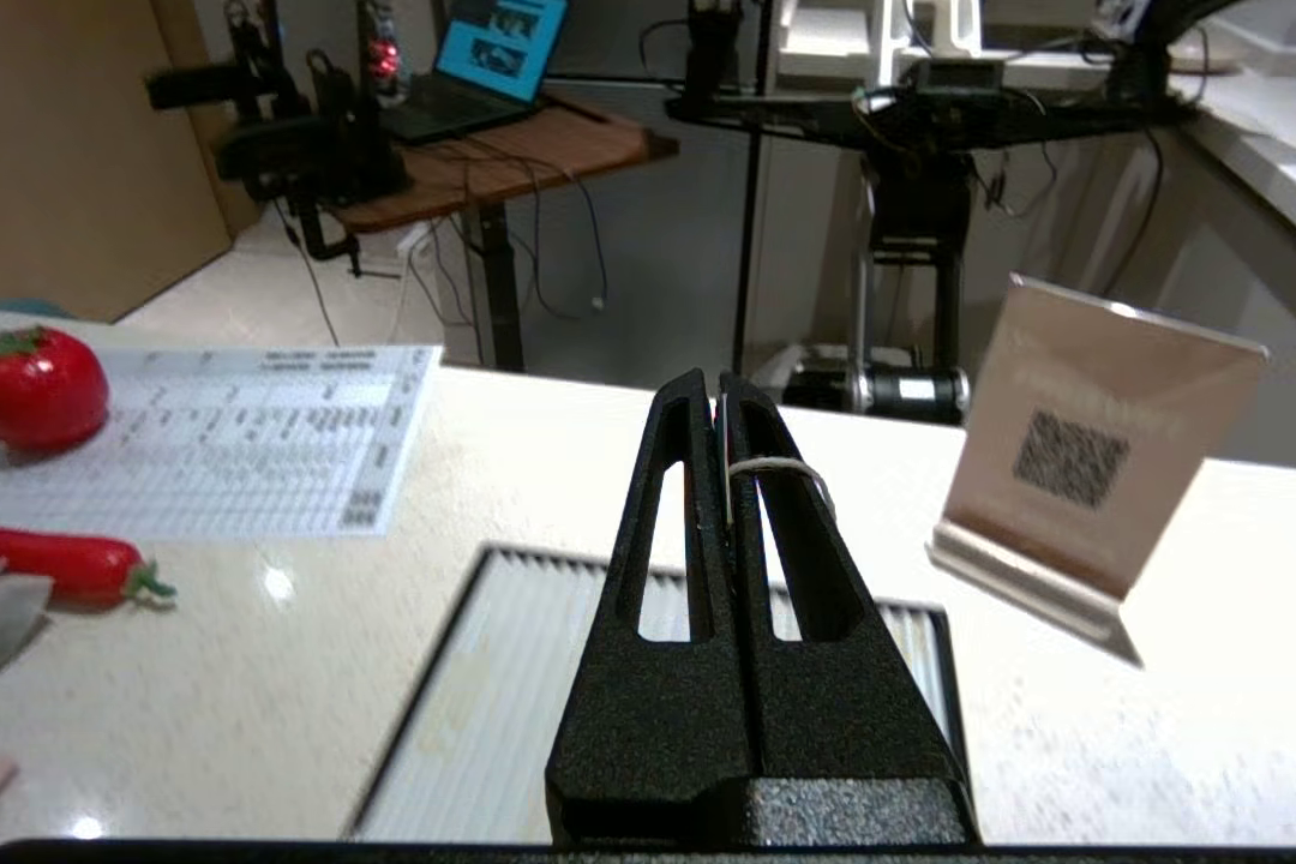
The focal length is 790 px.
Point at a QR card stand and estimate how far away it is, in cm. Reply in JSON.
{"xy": [1089, 462], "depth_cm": 37.5}
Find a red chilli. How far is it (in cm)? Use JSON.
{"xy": [37, 561], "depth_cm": 39.1}
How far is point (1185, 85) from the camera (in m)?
1.238
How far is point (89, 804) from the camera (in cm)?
31.4
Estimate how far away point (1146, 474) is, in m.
0.359
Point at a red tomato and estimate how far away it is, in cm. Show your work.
Location: (34, 388)
Edges: (5, 330), (65, 450)
Apparent span = sqrt((65 - 5)^2 + (450 - 330)^2) = 134 px
Real span: about 8.3 cm
Depth = focal length * real span / apparent span = 790 * 8.3 / 134 = 48.9 cm
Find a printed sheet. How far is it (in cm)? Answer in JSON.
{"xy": [237, 443], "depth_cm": 50.8}
